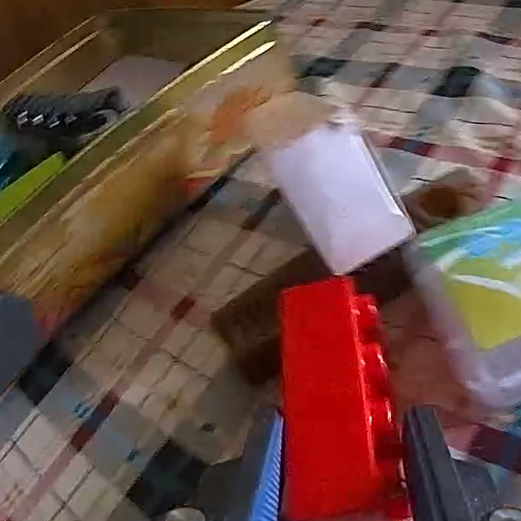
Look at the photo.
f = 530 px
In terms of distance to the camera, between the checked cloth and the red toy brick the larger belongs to the checked cloth.
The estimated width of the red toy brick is 25 millimeters.
